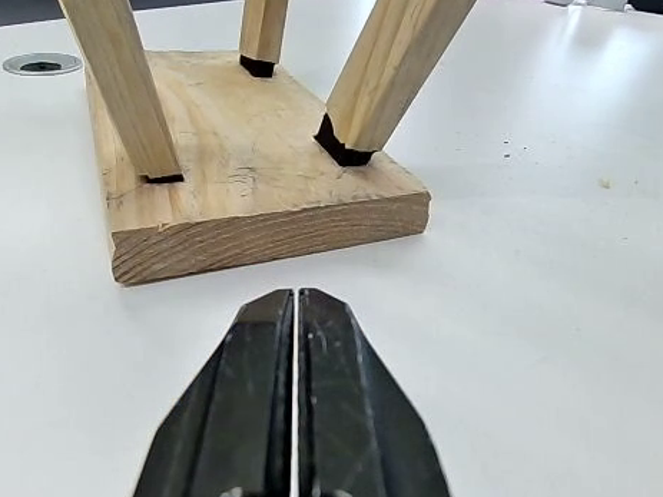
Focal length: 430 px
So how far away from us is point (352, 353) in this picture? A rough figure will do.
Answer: roughly 7 cm
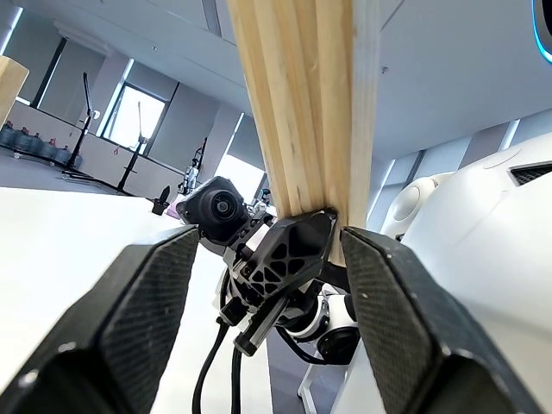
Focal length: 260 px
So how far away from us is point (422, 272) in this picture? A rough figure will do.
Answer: roughly 6 cm
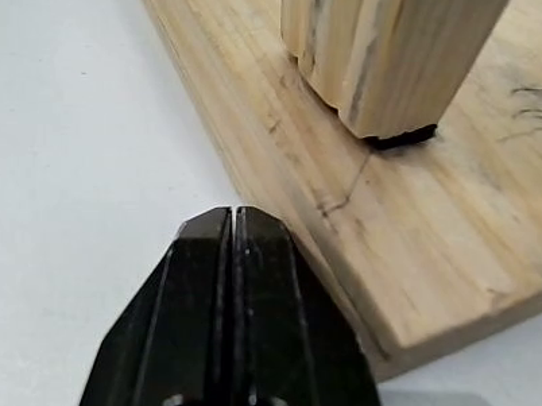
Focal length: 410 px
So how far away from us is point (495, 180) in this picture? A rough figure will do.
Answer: roughly 9 cm
